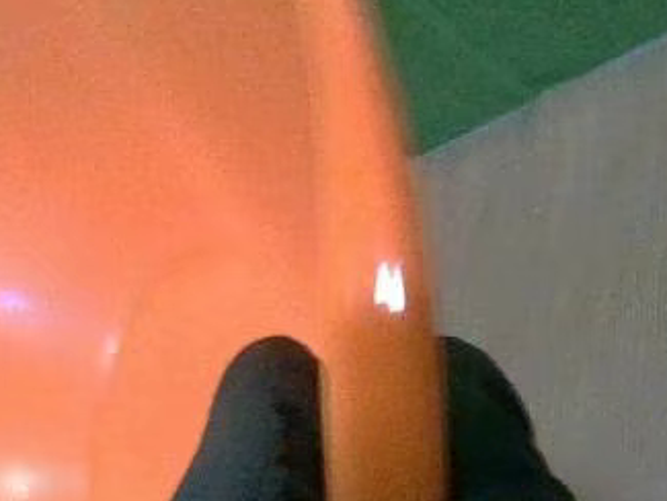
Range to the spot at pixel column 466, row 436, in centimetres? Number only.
6.6
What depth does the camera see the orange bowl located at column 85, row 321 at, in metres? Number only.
0.192
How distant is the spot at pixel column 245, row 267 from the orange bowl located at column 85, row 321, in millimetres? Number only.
56
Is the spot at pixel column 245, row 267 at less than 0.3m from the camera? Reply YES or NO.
YES
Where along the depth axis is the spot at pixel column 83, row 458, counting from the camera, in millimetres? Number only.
193
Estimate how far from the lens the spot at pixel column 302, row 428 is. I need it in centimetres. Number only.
6.9
